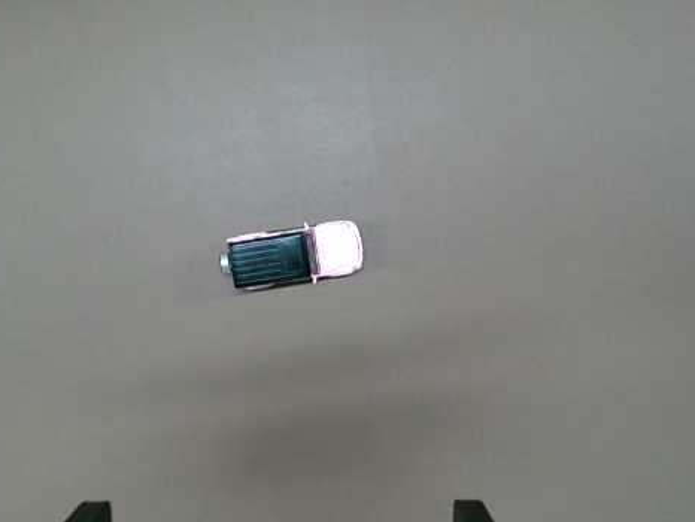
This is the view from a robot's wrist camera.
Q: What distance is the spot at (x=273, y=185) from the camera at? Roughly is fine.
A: Somewhere near 56cm.
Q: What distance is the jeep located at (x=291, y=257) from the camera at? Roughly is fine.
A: Somewhere near 53cm.
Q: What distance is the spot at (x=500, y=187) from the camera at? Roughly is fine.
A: Somewhere near 57cm.
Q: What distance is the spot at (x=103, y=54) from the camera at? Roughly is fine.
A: Somewhere near 55cm.
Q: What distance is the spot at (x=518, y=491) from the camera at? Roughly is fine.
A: Somewhere near 59cm.
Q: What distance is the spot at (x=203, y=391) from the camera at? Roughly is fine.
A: Somewhere near 57cm.
